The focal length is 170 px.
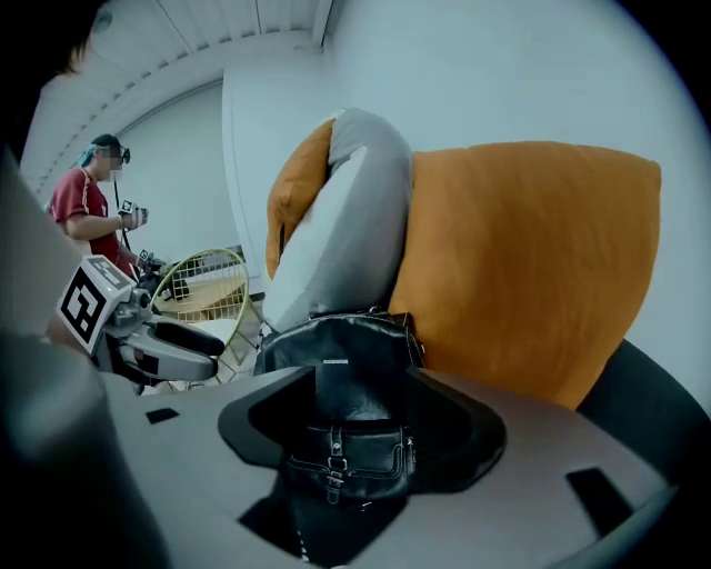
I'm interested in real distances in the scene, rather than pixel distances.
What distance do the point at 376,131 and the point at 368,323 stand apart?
0.333 meters

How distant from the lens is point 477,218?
0.171 meters

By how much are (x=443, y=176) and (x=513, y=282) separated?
0.174m

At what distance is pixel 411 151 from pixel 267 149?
57.75 inches

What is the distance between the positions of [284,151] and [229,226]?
35.08 inches

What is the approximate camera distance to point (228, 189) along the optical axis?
1147mm

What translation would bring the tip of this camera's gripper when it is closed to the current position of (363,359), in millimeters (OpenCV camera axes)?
(15, 46, 107)

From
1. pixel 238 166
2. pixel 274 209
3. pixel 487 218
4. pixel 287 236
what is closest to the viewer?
pixel 487 218

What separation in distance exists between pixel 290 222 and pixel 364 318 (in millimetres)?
222

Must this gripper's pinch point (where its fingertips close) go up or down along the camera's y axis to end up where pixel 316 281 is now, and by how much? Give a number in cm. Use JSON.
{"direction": "up", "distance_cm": 6.0}

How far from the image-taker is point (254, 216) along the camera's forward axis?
129.9cm

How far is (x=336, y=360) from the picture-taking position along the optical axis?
22.6 cm

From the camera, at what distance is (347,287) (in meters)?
0.293

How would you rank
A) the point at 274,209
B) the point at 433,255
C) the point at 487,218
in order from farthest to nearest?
the point at 274,209
the point at 433,255
the point at 487,218

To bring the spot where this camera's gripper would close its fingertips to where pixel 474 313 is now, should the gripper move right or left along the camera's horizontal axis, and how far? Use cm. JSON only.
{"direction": "right", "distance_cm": 14.5}

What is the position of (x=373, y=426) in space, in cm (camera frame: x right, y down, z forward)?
(2.1, 18.2, 18.0)

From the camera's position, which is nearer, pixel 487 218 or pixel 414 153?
pixel 487 218

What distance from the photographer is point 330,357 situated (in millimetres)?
229

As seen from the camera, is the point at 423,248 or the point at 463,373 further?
the point at 423,248

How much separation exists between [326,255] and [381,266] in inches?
3.82

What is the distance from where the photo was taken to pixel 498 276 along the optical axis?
153 millimetres

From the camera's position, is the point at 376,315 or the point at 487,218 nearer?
the point at 487,218

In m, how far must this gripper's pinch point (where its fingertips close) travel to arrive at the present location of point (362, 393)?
0.129

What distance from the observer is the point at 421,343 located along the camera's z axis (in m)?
0.232

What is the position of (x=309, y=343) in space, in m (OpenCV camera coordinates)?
(-0.074, 0.089, 0.244)

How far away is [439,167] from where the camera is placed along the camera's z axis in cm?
21.0

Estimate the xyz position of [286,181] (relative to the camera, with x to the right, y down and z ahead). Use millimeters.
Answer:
(-121, -175, 244)
